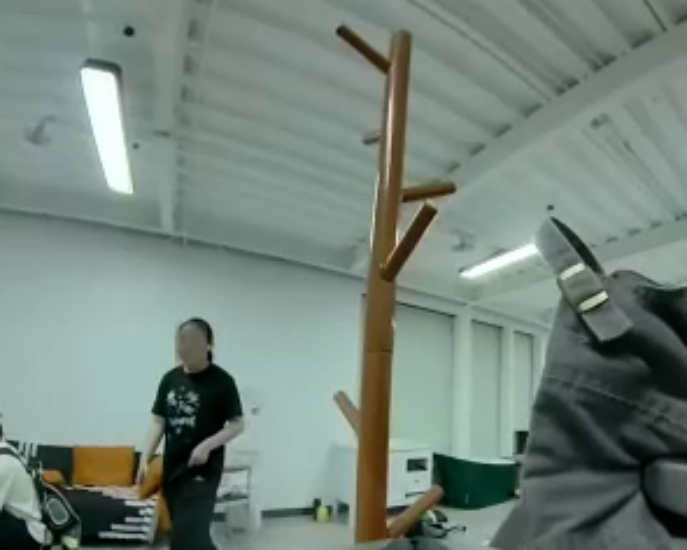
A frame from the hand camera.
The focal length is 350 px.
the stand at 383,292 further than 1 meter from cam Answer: No.
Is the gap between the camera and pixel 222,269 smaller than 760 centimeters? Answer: Yes.
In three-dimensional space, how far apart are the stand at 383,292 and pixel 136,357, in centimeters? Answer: 487.8 centimeters.
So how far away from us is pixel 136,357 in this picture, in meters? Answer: 4.381 meters.
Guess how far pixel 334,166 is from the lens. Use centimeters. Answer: 380.9 centimeters.
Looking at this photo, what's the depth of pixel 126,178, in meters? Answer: 3.218 meters.
